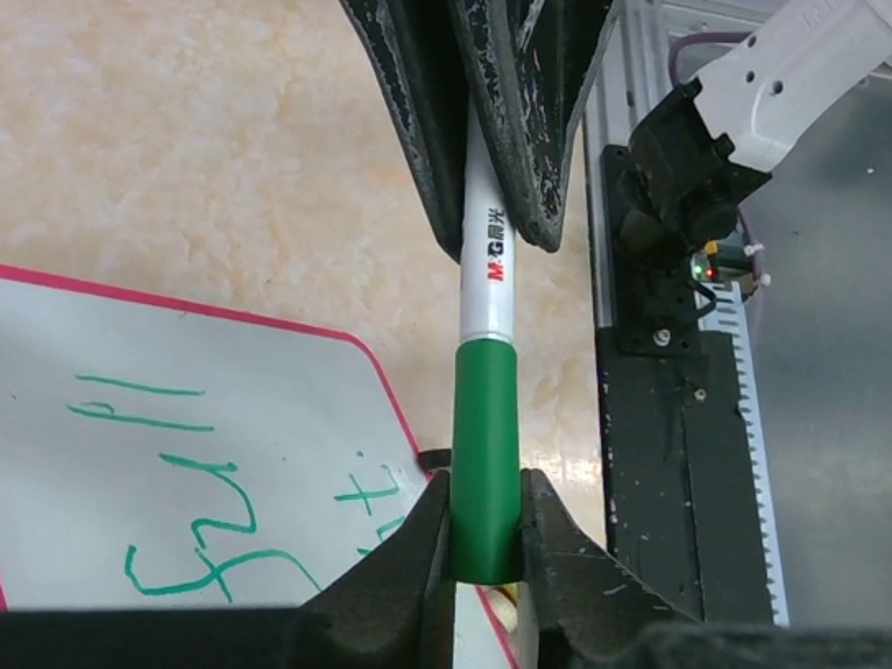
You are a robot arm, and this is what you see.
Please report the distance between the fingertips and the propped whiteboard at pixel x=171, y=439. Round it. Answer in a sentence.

From the end effector fingertips to the propped whiteboard at pixel x=171, y=439 it is 8 inches.

